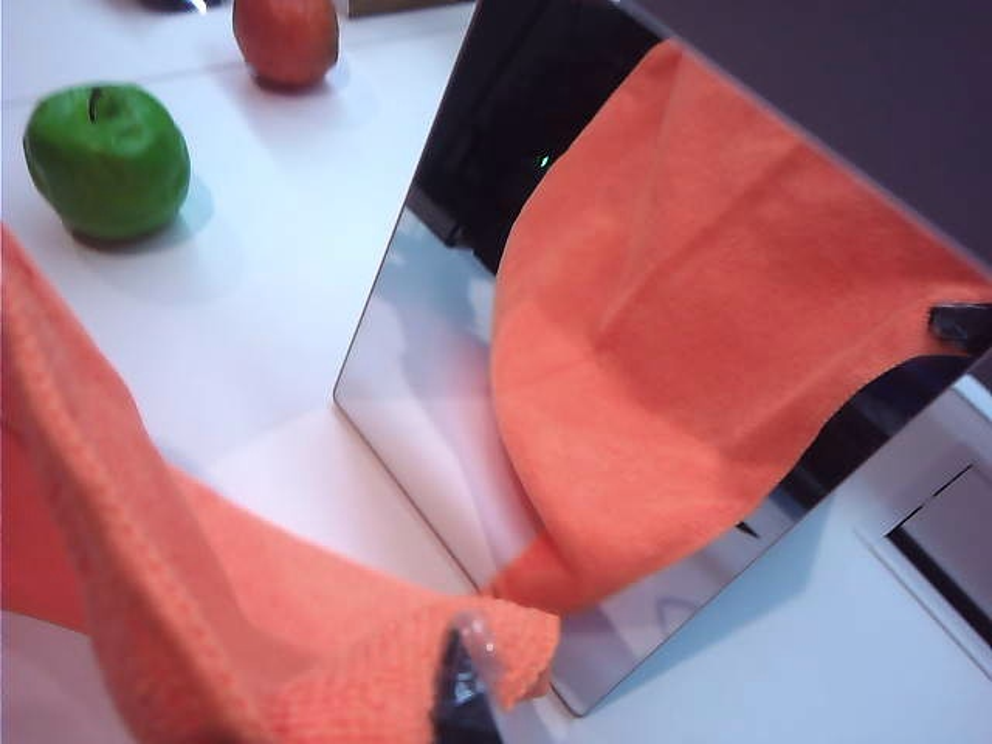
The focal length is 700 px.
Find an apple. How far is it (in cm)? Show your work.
Location: (104, 160)
Edge pixels: (93, 84), (124, 242)
Apparent size = √((124 − 93)² + (242 − 84)²) = 161 px
Actual size ≈ 8.4 cm
Distance = focal length × actual size / apparent size = 700 × 8.4 / 161 = 36.5 cm
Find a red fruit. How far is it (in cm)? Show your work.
Location: (287, 37)
Edge pixels: (239, 46), (338, 46)
Apparent size = 338 − 239 = 99 px
Actual size ≈ 6.8 cm
Distance = focal length × actual size / apparent size = 700 × 6.8 / 99 = 48.1 cm
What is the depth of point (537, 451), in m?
0.260
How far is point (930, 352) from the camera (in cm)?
17.4
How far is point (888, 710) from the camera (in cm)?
33.5
